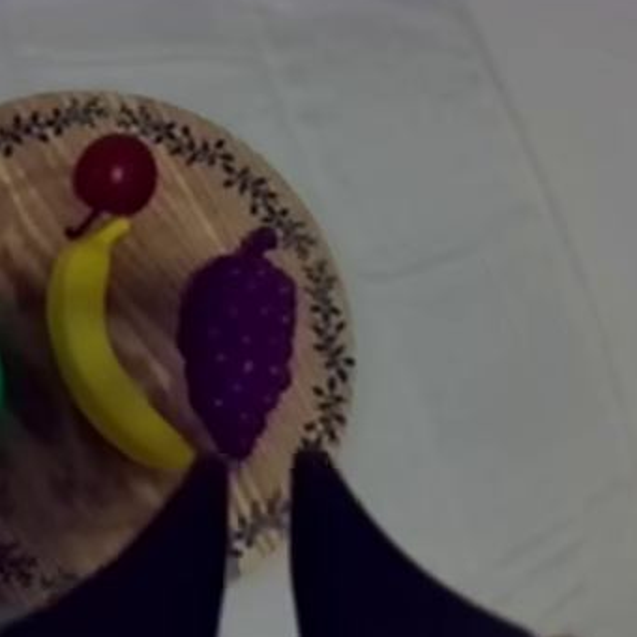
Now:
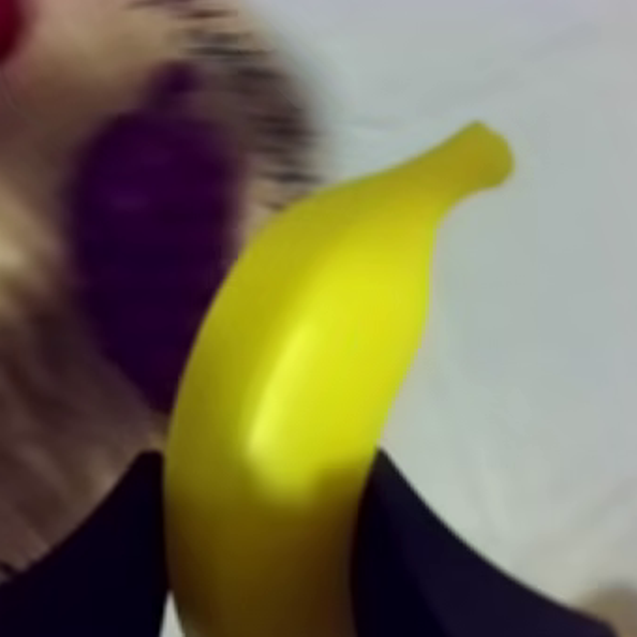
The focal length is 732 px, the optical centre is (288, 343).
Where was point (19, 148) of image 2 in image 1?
[146, 273]
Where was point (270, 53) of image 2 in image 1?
[314, 223]
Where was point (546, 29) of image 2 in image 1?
[499, 209]
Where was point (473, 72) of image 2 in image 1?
[447, 241]
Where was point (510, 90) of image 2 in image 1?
[472, 254]
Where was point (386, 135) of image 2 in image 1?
[387, 284]
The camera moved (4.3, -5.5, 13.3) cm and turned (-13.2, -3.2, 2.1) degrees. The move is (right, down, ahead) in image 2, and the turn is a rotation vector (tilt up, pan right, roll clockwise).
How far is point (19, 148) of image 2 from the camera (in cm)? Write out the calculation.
Match in image 1: (146, 273)
Lens distortion: too large to triangulate
Depth: about 26.5 cm
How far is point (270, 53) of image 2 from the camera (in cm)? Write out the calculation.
Match in image 1: (314, 223)
Lens distortion: too large to triangulate
Depth: about 28.5 cm
